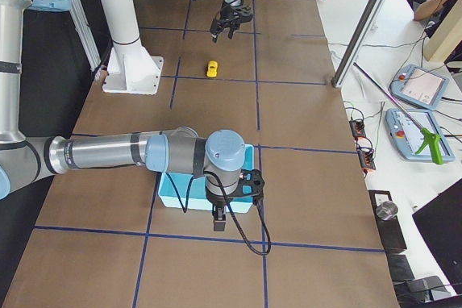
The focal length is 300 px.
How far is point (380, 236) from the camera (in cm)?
102.8
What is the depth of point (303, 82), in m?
1.46
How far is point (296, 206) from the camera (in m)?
1.08
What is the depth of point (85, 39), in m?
1.32
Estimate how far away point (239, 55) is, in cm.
158.6
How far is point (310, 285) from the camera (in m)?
0.93
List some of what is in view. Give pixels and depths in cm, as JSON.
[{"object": "black box under cup", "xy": [391, 235], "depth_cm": 106.0}, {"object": "orange black connector block", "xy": [366, 156], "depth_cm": 128.8}, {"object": "black monitor edge", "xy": [439, 222], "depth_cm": 90.5}, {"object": "green handled grabber tool", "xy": [432, 139], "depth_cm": 124.2}, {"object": "aluminium frame post", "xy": [365, 27], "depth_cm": 117.4}, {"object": "wooden board", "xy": [447, 35], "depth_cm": 160.0}]
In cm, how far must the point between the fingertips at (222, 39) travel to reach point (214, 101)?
27.1
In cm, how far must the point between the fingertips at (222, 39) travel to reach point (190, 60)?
28.0
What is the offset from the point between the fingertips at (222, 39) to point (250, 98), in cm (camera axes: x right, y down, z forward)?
13.7, 24.9, 7.4
